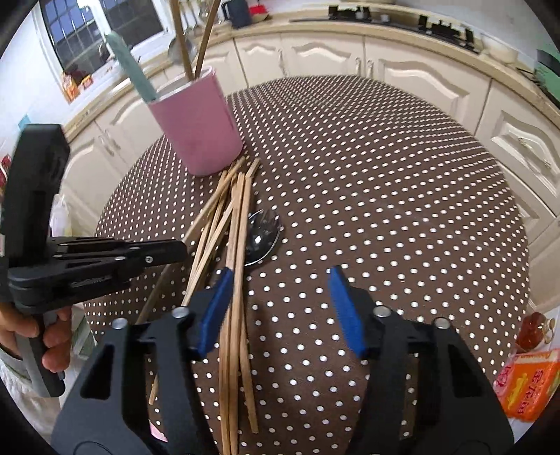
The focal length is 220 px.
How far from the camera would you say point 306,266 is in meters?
0.155

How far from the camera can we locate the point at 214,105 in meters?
0.187

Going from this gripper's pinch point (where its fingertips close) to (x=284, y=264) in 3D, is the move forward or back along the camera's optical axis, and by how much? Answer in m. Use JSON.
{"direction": "forward", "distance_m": 0.030}

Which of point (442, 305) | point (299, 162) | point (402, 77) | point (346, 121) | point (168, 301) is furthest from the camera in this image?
point (402, 77)

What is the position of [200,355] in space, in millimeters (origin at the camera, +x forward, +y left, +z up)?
(61, 29, -49)

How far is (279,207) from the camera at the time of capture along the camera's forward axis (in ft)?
0.623

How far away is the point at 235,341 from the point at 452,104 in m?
0.695

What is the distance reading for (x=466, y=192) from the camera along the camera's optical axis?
0.513 feet

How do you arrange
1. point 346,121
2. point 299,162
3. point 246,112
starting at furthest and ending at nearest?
point 246,112 → point 346,121 → point 299,162

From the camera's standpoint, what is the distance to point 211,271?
0.544 ft

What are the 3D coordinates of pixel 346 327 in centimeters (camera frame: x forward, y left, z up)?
(8.2, -2.8, -4.8)

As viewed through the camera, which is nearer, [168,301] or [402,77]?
[168,301]

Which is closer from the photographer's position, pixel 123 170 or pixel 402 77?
pixel 402 77

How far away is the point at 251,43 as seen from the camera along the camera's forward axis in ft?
2.694

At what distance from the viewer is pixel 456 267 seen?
0.124m

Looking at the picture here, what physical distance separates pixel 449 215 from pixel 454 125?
0.177 metres

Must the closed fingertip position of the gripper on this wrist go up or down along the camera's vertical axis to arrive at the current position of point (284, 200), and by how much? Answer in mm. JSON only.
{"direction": "up", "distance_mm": 50}

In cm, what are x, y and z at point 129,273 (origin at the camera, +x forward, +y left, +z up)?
(9.5, 8.4, -3.2)

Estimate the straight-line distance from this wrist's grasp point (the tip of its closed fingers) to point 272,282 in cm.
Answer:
2.7

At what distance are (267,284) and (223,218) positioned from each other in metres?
0.067

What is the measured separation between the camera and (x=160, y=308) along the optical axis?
0.153 m

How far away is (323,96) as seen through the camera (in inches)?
11.74

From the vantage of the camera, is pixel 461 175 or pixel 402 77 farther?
pixel 402 77

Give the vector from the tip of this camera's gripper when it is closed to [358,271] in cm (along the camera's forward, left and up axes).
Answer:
(1.5, -5.4, -0.3)

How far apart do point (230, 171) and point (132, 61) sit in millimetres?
156

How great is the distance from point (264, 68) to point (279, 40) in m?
0.234

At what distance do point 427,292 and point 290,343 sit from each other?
0.337ft
